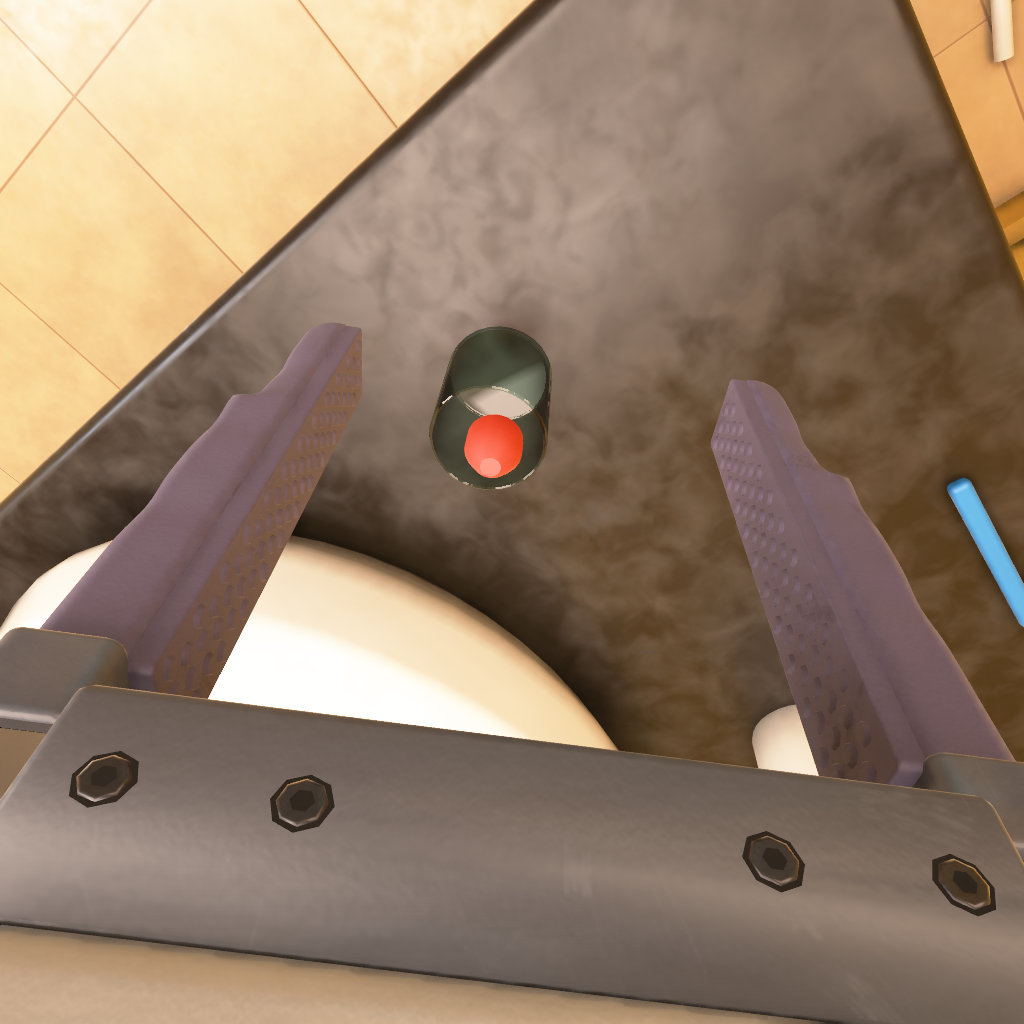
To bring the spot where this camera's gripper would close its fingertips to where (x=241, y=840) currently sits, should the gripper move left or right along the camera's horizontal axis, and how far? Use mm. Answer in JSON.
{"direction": "left", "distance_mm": 27}

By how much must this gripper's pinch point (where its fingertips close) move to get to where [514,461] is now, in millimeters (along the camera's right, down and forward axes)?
(-5, -1, 259)

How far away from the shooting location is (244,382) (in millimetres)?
538

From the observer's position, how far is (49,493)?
0.608m

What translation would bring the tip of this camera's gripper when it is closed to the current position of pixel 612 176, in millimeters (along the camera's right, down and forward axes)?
(54, -174, 277)

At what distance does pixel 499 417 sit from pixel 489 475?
0.120 ft

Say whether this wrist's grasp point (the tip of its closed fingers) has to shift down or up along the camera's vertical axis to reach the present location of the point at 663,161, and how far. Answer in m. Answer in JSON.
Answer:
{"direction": "up", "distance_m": 0.180}

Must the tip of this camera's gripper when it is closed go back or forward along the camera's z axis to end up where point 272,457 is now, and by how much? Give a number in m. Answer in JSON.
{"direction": "back", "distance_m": 0.052}

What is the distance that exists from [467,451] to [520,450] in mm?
31

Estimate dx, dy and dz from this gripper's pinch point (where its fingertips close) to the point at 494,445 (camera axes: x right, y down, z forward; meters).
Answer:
(-0.017, -0.009, 0.249)

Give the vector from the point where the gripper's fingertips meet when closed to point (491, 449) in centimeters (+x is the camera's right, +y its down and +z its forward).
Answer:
(-1.8, -0.7, 24.8)

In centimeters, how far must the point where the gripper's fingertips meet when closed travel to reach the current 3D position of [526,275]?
33.9

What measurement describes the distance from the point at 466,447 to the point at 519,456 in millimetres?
31

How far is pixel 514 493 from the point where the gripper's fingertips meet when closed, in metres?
0.413

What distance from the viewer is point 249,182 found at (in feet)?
4.747

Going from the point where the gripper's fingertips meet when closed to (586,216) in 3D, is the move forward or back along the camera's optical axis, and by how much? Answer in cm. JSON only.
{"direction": "forward", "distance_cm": 29.1}

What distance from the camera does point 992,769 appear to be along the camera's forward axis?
0.258 feet

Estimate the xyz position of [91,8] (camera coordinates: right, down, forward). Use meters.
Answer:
(-0.743, -0.889, 1.298)

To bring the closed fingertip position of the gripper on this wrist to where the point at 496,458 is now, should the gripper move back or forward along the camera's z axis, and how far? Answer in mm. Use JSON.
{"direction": "forward", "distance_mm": 247}

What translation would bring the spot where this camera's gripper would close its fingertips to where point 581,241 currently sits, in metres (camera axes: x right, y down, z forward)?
(0.037, -0.143, 0.300)
